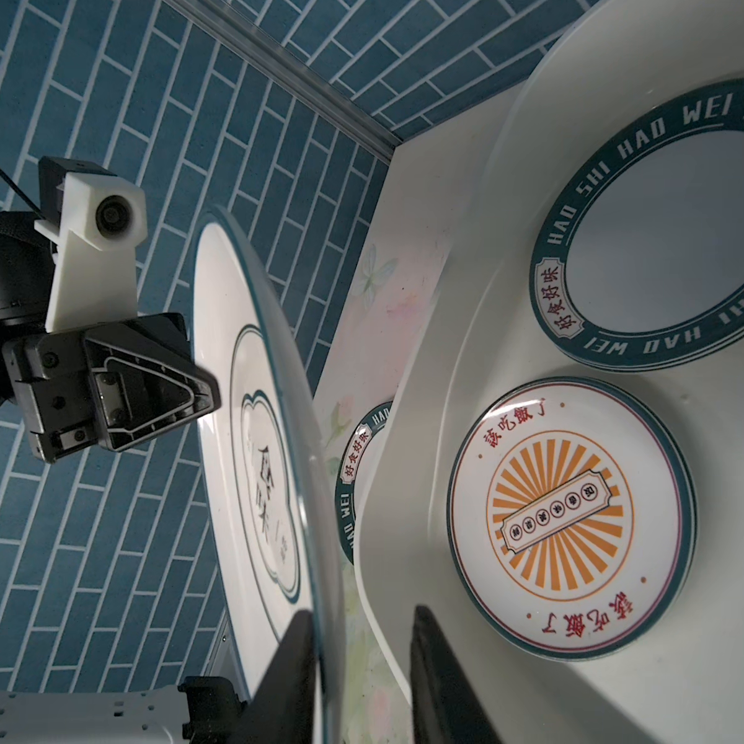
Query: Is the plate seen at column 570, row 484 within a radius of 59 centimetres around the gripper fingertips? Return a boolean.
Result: True
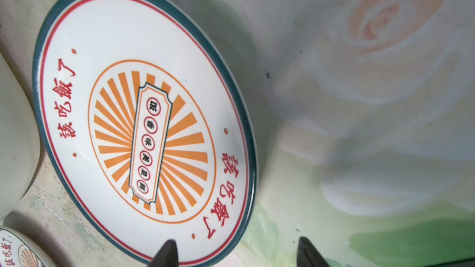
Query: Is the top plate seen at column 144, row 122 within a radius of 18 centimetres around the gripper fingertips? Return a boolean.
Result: True
